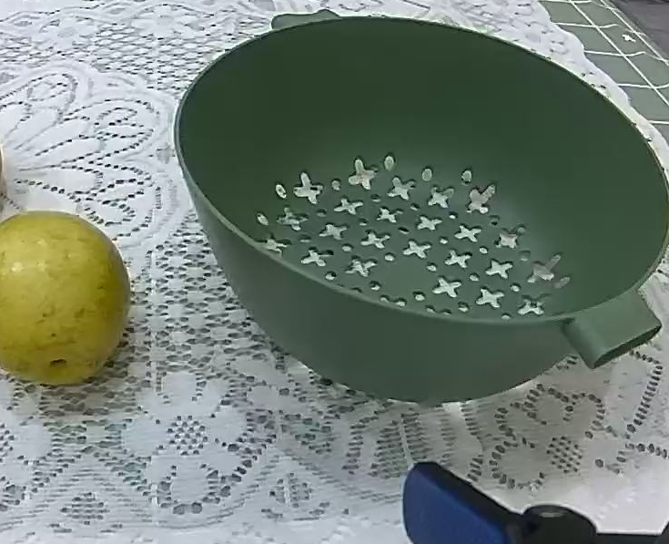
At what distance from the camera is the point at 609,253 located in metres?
0.28

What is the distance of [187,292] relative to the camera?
0.983 feet

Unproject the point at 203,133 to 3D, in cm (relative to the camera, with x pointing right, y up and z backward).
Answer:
(-5.2, 5.7, -27.1)

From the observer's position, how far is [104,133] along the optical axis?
1.251 feet

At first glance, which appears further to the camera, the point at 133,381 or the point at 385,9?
the point at 385,9

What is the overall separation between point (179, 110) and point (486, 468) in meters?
0.18

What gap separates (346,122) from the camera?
347 mm

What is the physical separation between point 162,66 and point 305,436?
0.964 ft

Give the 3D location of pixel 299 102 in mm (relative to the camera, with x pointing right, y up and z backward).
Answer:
(-15, 82, -327)

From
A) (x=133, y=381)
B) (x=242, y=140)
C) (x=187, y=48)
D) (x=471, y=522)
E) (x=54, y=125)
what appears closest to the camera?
(x=471, y=522)

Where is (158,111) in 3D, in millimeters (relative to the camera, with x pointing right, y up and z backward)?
(-105, 99, -401)

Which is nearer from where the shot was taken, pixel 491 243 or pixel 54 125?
pixel 491 243

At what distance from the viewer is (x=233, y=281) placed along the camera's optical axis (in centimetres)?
23.6

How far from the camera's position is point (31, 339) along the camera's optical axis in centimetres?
22.2

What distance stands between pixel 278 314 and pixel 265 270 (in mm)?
23

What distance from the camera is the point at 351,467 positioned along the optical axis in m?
0.25

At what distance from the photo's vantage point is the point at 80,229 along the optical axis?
242 millimetres

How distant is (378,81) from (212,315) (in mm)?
146

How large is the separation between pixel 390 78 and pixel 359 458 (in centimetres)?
19.0

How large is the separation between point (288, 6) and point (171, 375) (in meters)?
0.36

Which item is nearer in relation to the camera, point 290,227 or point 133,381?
point 133,381

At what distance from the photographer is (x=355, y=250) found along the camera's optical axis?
32.7 centimetres

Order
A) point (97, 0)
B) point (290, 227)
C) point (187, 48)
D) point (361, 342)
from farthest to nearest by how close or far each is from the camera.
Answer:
point (97, 0), point (187, 48), point (290, 227), point (361, 342)
